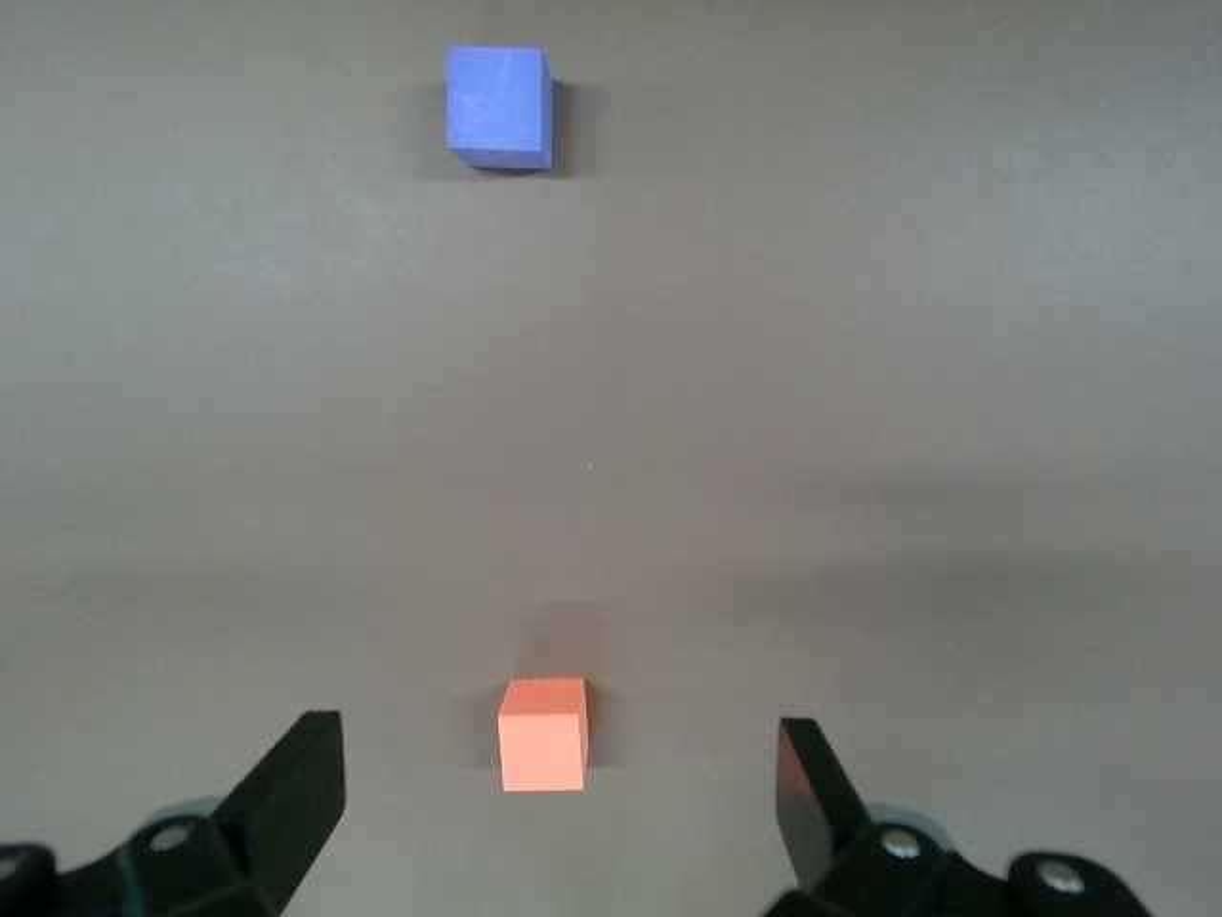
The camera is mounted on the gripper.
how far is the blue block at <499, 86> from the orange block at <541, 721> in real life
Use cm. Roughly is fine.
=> 44cm
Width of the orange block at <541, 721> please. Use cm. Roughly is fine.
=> 7cm
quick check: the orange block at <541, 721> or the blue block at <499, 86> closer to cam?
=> the blue block
